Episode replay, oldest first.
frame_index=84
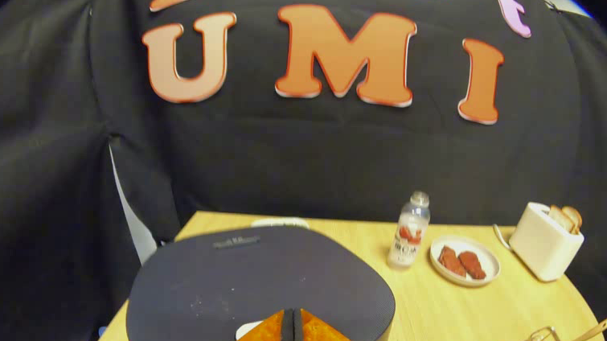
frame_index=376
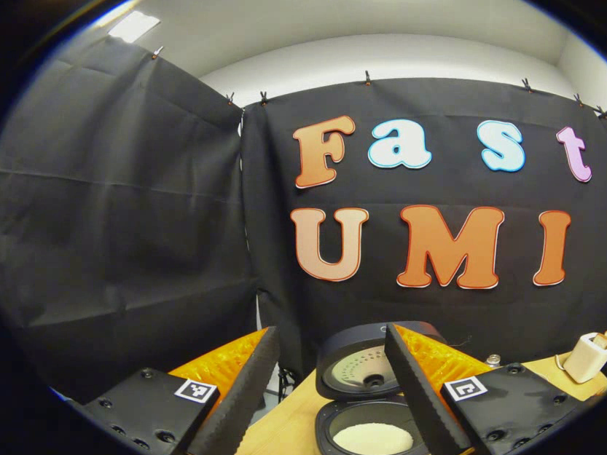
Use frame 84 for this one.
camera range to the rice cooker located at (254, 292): 19.6 centimetres
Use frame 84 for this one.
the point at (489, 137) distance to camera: 62.5 centimetres
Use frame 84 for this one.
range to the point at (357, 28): 55.8 centimetres
